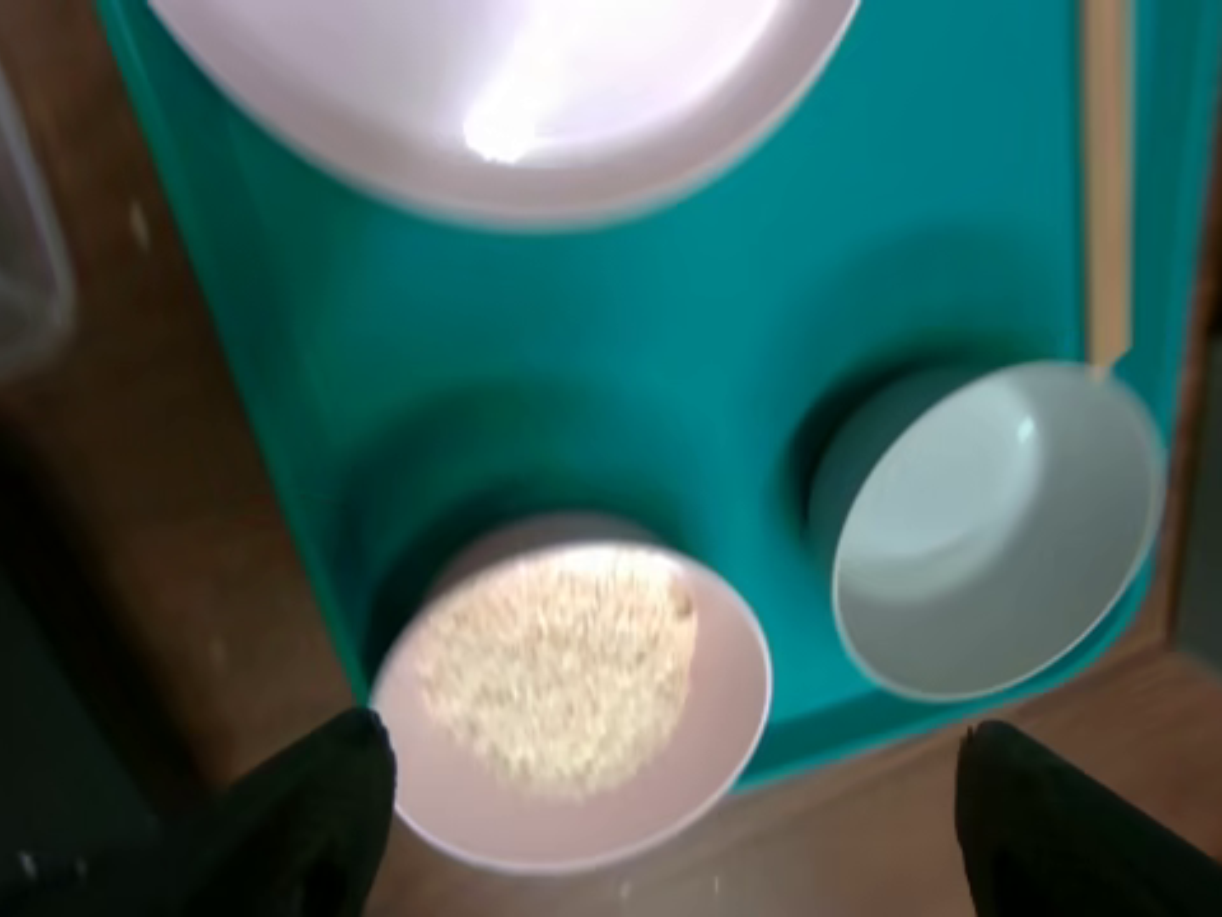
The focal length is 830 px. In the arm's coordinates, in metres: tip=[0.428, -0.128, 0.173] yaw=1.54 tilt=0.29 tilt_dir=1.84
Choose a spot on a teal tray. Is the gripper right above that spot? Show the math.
Teal tray: at (492, 378)
Where the gripper would land: (517, 372)
Error right in the picture ≈ -0.008 m
Error up in the picture ≈ -0.001 m
Picture right, in the arm's axes = (cos(yaw), sin(yaw)) = (cos(1.54), sin(1.54)) = (0.031, 1.000)
Picture up, in the arm's axes = (-sin(yaw), cos(yaw)) = (-1.000, 0.031)
Move = error right × picture right + error up × picture up = -0.008 × (0.031, 1.000) + (-0.001) × (-1.000, 0.031) = (0.001, -0.008) m
Goal = tip + move = (0.428, -0.128) + (0.001, -0.008) = (0.429, -0.136) m
Length of the move = √(0.001² + (-0.008)²) = 0.008 m
Lined up (within 0.02 m)? 0.008 < 0.02, so yes
